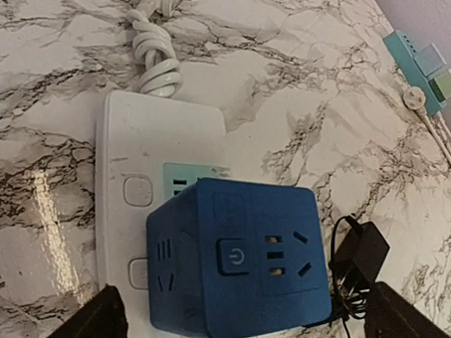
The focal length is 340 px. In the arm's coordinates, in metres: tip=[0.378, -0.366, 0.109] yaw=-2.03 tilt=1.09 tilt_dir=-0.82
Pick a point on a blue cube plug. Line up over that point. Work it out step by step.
Blue cube plug: at (238, 255)
Going straight down, the gripper lands at: (224, 306)
Error right in the image ≈ 0.005 m
Error up in the image ≈ 0.018 m
Image right, in the arm's axes = (cos(yaw), sin(yaw)) = (cos(-2.03), sin(-2.03)) = (-0.443, -0.896)
Image up, in the arm's axes = (-sin(yaw), cos(yaw)) = (0.896, -0.443)
Move = error right × image right + error up × image up = 0.005 × (-0.443, -0.896) + 0.018 × (0.896, -0.443) = (0.014, -0.012) m
New position = tip + move = (0.378, -0.366) + (0.014, -0.012) = (0.392, -0.378) m
Length of the move = √(0.014² + (-0.012)²) = 0.018 m
Already lined up (within 0.02 m)? 0.018 < 0.02, so yes
